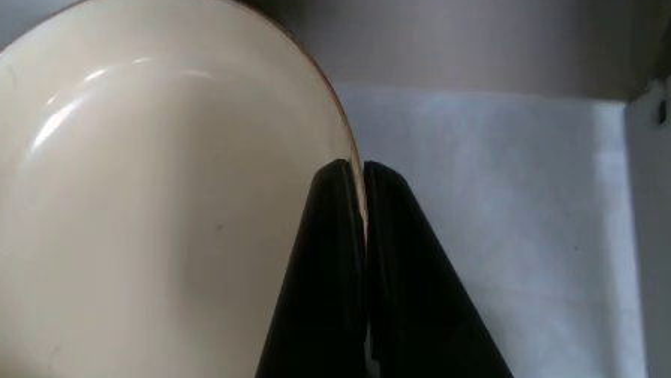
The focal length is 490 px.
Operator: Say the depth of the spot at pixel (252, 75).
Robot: Maybe 6 inches.
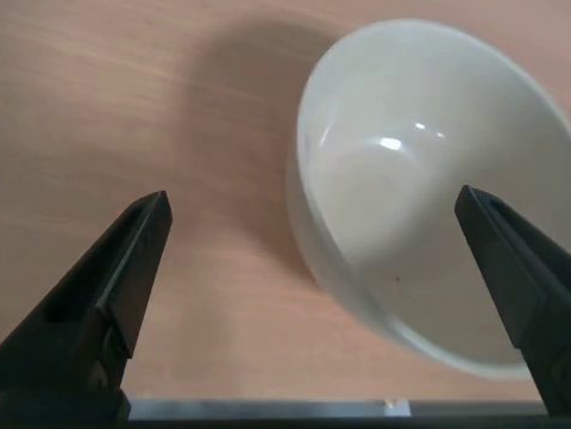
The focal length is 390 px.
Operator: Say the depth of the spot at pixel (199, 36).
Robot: Maybe 8 inches.
